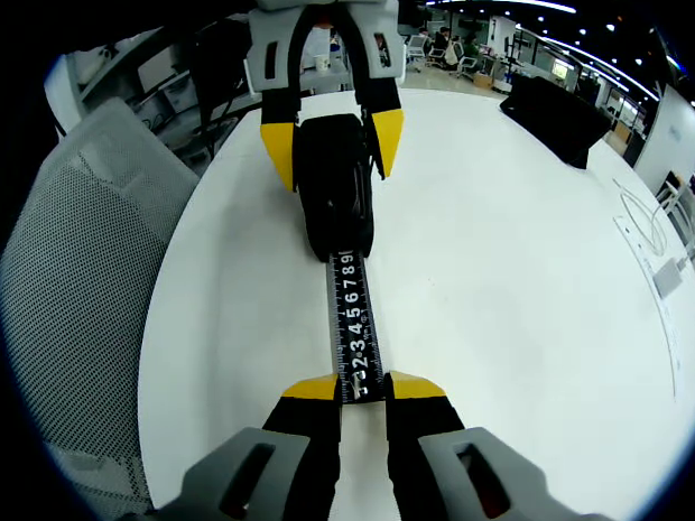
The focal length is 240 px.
Work out how far the blade seen at (348, 314) is from the point at (163, 244). I need it in millimeters. Reply in plain English.
Answer: They're about 240mm apart.
How far back from the lens is the point at (416, 242)? I need it in millimeters. Reply in plain English.
Answer: That's 175mm.
Range to the point at (454, 275)? I need it in millimeters. Reply in plain English.
Answer: 156mm, roughly.
In this picture, how far from the camera is the blade seen at (348, 314)? I need it in millimeters. Reply in plain English.
Answer: Its depth is about 134mm.
I'm trying to tell which is farther from the camera, the point at (277, 280) or the point at (163, 244). Reply in plain English.
Answer: The point at (163, 244) is further away.
